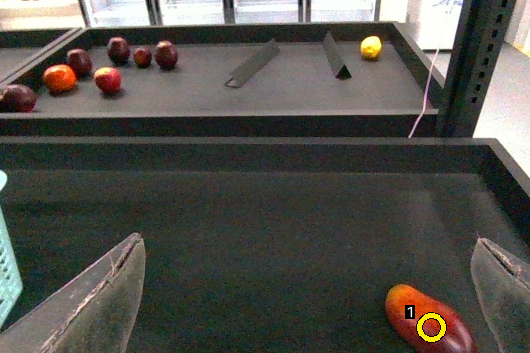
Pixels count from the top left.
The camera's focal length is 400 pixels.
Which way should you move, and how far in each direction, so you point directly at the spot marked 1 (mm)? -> Right 176 mm and down 335 mm
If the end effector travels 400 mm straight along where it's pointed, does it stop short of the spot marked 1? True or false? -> False
